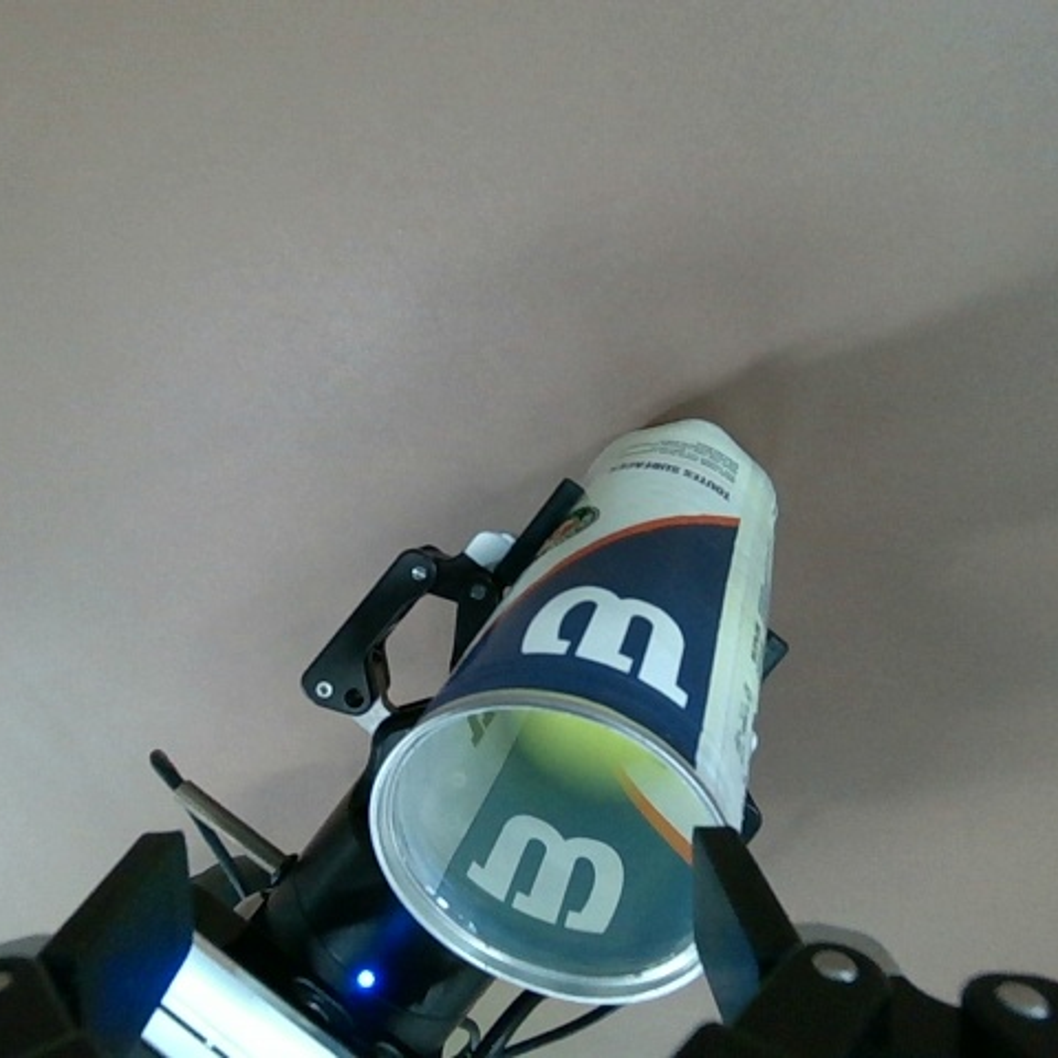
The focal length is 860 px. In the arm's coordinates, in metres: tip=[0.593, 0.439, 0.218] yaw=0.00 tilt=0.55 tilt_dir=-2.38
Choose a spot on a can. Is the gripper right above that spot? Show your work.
Can: pixel (541, 805)
Where the gripper would land: (686, 445)
Error right in the picture ≈ 0.001 m
Error up in the picture ≈ -0.039 m
Picture right, in the arm's axes = (cos(yaw), sin(yaw)) = (cos(0.00), sin(0.00)) = (1.000, 0.000)
Picture up, in the arm's axes = (-sin(yaw), cos(yaw)) = (0.000, 1.000)
Move = error right × picture right + error up × picture up = 0.001 × (1.000, 0.000) + (-0.039) × (0.000, 1.000) = (0.001, -0.039) m
New position = tip + move = (0.593, 0.439) + (0.001, -0.039) = (0.594, 0.400) m
Length of the move = √(0.001² + (-0.039)²) = 0.039 m
Lined up (within 0.02 m)? 0.039 ≥ 0.02, so no
